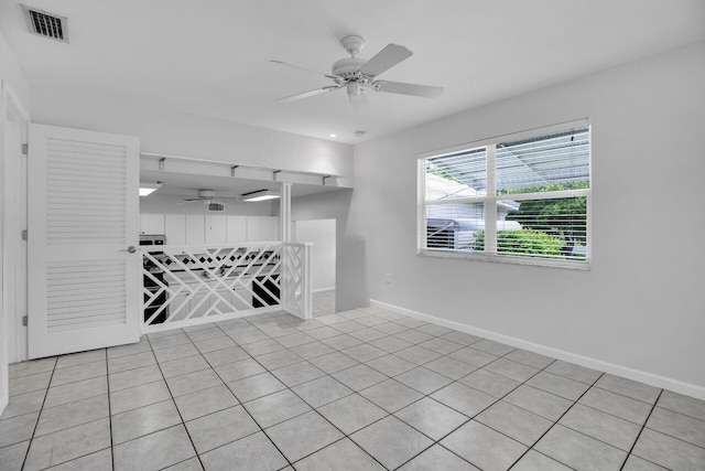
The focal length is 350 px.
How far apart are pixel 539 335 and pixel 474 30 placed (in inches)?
107

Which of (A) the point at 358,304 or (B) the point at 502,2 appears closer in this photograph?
(B) the point at 502,2

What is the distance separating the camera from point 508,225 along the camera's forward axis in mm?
3609

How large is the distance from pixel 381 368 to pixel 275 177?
3.00m

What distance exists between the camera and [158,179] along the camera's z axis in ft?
15.5

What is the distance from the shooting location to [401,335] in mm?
3816

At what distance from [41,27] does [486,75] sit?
325 cm

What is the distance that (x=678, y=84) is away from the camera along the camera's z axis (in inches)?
99.4

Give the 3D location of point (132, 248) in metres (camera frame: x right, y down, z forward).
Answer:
(-2.18, 0.13, 3.43)

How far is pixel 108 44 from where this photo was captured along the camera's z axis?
2.48m

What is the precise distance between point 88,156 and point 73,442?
2.49 meters

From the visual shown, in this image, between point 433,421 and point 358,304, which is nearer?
point 433,421

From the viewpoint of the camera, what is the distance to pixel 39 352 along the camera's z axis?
10.1ft

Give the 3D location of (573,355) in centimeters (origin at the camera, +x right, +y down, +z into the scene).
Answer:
(196, 106, 307)

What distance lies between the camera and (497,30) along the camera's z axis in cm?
230

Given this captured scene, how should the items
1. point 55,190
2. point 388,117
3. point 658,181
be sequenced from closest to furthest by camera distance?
point 658,181 < point 55,190 < point 388,117

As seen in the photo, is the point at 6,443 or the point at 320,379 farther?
the point at 320,379

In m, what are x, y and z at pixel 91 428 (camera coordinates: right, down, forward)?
(-1.55, 1.15, 2.06)

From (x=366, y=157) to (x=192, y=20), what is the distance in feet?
10.8

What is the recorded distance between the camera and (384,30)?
228cm

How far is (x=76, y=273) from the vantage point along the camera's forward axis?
10.5ft

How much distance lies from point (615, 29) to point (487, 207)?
1.85m

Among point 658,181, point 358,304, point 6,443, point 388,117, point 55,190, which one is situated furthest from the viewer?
point 358,304
